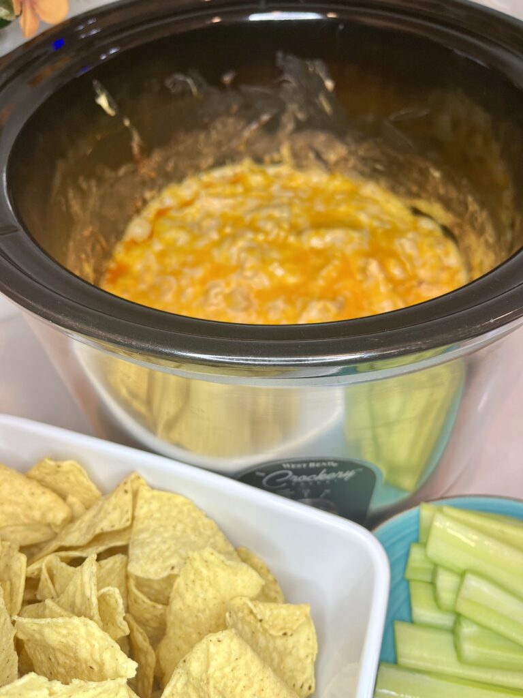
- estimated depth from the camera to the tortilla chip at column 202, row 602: 47 cm.
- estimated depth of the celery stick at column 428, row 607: 52 cm.
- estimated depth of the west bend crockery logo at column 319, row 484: 51 cm.
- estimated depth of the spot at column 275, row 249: 57 cm.
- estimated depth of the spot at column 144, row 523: 50 cm.
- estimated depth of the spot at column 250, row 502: 49 cm.
